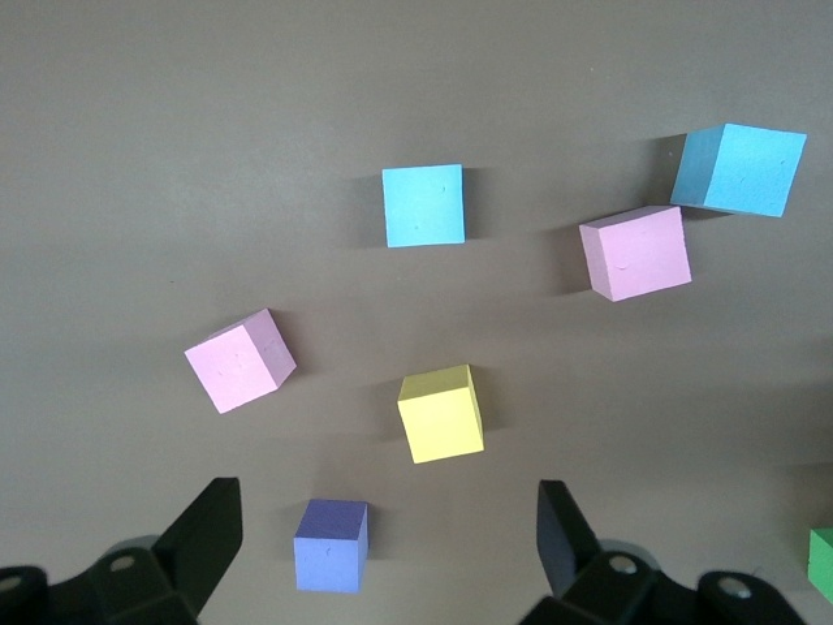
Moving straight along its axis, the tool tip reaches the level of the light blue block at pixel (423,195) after 9.2 in.
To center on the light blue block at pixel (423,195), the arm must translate right.
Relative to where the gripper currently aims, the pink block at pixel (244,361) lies 5.5 in left and 0.1 in up.
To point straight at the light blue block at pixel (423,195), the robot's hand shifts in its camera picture up.
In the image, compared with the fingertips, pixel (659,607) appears lower.
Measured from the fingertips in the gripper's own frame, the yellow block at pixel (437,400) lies 1.0 in right, 1.2 in down and 10.2 in forward.
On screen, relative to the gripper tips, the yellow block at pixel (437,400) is higher.
